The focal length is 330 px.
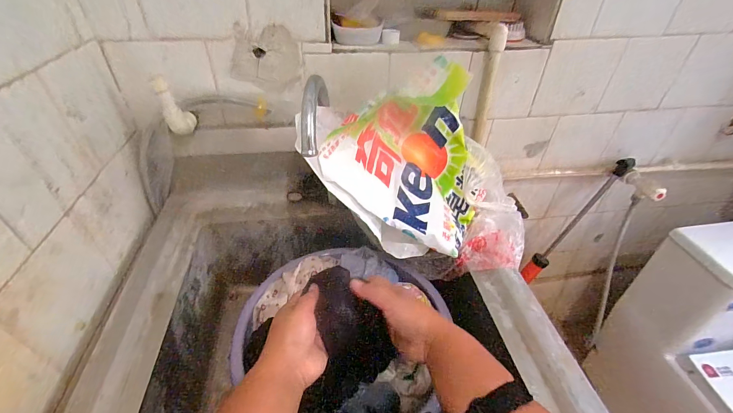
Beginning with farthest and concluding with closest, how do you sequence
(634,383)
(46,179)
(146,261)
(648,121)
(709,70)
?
(634,383), (648,121), (709,70), (146,261), (46,179)

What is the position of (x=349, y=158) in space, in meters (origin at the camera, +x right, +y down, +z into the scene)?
(-0.026, -0.075, 0.515)

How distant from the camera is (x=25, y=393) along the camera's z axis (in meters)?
0.350

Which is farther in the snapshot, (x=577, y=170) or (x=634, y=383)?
(x=634, y=383)

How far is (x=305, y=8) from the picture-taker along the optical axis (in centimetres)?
52.0

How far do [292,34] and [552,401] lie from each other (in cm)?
63.0

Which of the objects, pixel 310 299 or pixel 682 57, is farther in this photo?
pixel 682 57

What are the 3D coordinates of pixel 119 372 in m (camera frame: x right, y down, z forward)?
(-0.290, 0.195, 0.391)

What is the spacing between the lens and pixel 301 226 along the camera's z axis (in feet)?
2.123

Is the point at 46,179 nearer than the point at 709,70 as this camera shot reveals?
Yes

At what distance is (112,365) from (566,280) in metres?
1.175

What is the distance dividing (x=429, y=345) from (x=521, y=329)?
16.6 centimetres

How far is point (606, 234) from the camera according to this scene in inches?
36.66

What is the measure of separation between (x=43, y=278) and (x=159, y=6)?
0.410 meters

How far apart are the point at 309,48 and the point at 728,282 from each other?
2.939 ft

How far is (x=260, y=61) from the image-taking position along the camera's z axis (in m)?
0.565

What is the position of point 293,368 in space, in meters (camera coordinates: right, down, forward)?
(-0.076, 0.168, 0.346)

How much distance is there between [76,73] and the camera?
46.9 cm

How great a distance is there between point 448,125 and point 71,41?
1.837 ft

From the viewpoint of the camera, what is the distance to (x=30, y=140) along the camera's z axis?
0.398 metres

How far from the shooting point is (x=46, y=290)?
15.31 inches

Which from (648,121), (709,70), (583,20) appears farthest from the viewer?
(648,121)

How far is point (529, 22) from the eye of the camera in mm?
612
